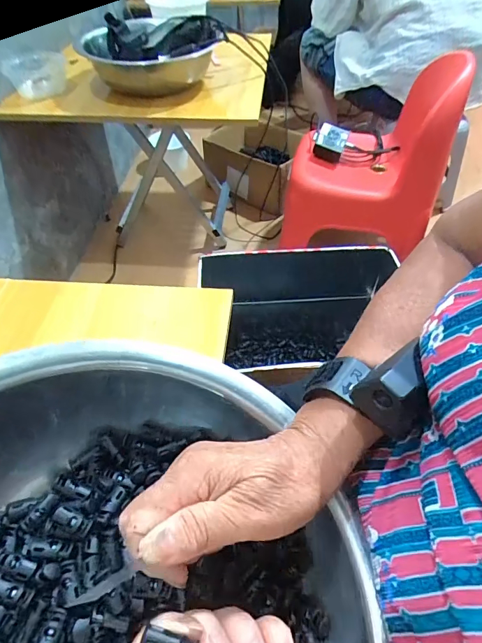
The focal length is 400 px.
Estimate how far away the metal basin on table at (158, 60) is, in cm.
87.6
